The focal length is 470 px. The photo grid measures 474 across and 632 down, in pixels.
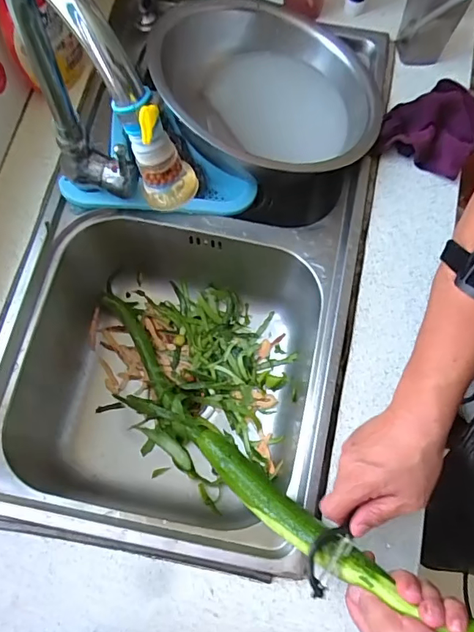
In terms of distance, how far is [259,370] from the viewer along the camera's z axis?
73.6 centimetres

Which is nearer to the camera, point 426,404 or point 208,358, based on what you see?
point 426,404

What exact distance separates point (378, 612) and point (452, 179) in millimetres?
539

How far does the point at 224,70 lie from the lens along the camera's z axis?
0.751 meters

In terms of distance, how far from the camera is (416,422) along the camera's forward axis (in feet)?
1.327

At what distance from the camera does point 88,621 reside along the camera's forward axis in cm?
44.4

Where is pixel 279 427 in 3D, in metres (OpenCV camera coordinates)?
(0.065, 0.173, 0.684)

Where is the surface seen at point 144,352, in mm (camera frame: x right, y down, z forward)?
(-145, 63, 733)

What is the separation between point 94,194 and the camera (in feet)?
2.024

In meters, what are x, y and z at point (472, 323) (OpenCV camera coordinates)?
(0.194, 0.010, 0.384)

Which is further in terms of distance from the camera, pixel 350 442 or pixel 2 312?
pixel 2 312

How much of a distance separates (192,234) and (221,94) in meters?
0.262

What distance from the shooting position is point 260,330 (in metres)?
0.761

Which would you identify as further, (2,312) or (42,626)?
(2,312)

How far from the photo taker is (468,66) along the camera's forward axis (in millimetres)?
729

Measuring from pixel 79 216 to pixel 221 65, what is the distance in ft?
1.052

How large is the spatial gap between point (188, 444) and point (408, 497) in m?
0.380

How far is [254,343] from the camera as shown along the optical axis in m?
0.752

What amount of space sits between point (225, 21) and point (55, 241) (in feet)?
1.316

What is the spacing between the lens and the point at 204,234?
0.646 meters

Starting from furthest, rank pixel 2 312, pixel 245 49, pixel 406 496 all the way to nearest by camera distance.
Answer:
1. pixel 245 49
2. pixel 2 312
3. pixel 406 496

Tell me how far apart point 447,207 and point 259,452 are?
42.5 cm

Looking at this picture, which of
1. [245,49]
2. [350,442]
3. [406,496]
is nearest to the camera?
[406,496]
